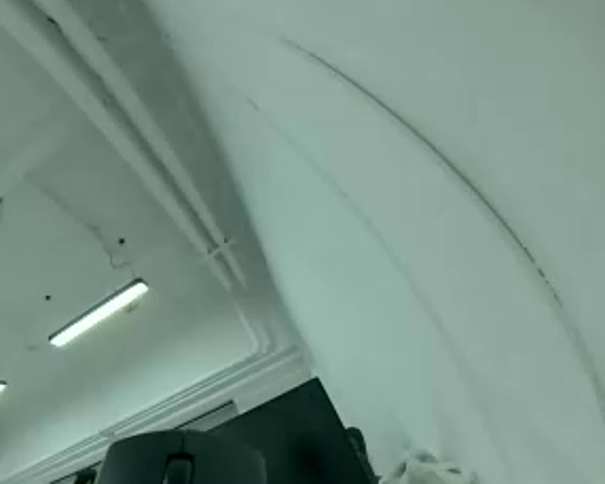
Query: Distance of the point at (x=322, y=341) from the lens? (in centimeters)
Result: 234.6 centimeters
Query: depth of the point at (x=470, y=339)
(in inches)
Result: 21.9 inches
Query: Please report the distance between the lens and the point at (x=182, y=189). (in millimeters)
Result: 2262 millimeters
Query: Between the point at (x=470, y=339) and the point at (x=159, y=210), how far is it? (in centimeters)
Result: 282.8 centimeters
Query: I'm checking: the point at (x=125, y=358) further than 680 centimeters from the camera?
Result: No
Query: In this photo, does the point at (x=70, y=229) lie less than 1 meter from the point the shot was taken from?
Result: No
